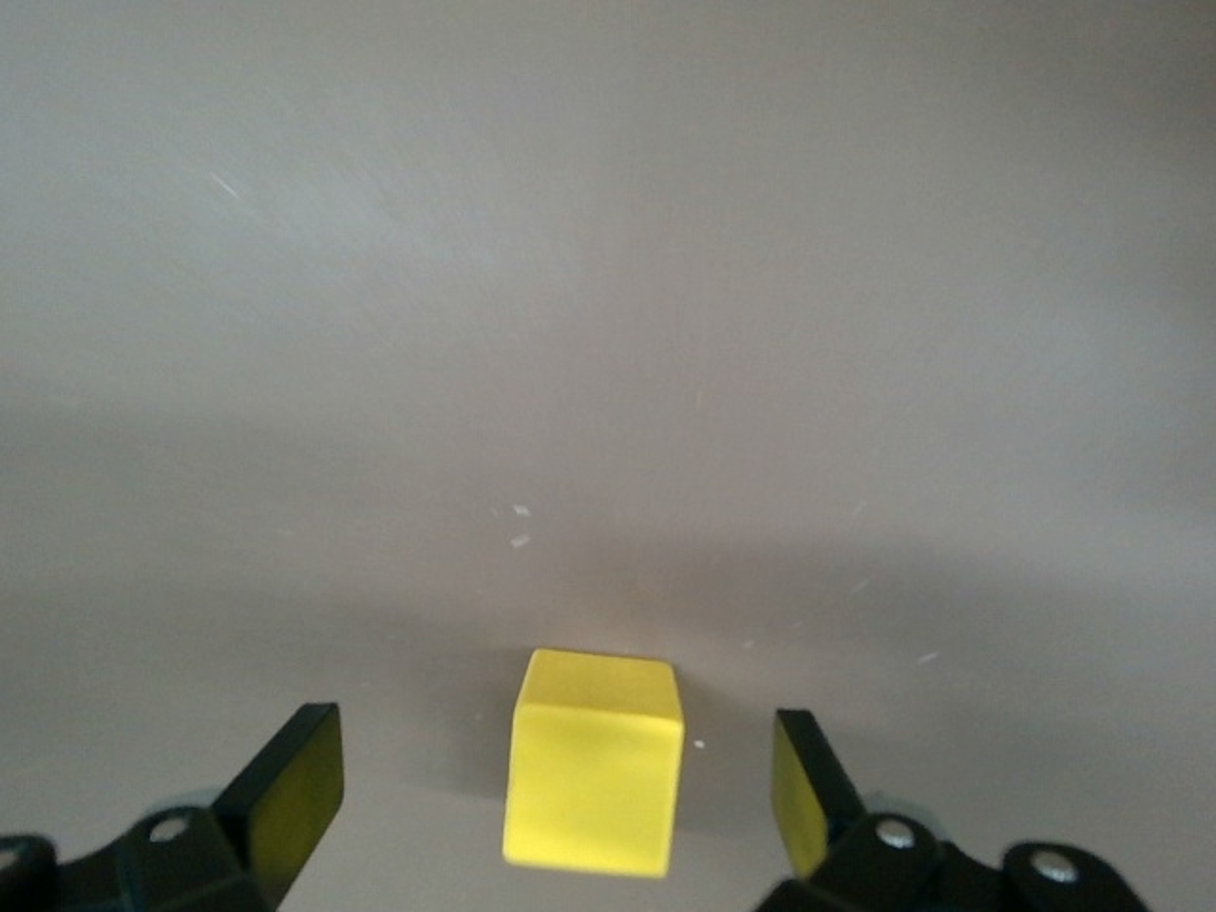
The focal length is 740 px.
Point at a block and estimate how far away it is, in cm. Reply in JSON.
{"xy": [597, 730], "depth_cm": 20.6}
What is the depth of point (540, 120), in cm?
23.8
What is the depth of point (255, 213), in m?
0.244
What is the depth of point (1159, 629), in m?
0.247
